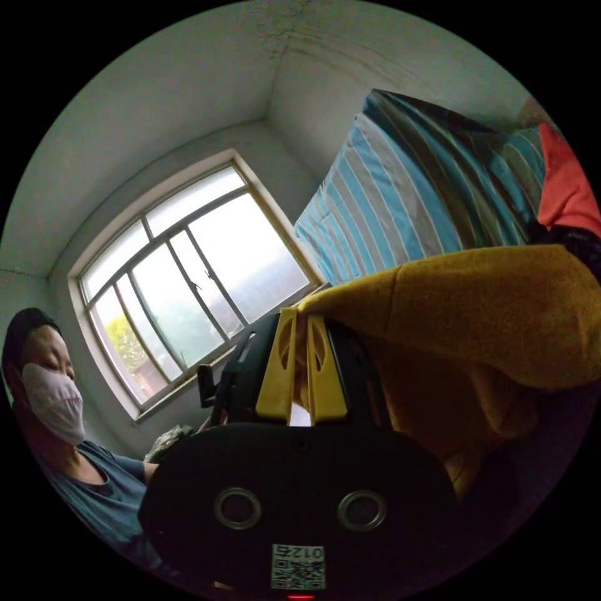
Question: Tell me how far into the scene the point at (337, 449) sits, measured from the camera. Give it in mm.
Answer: 42mm.

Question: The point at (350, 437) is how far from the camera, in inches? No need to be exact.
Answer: 2in.

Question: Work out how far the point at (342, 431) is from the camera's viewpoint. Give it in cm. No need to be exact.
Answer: 5cm.

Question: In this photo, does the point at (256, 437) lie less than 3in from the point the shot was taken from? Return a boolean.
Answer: True

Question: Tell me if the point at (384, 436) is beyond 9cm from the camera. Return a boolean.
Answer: False

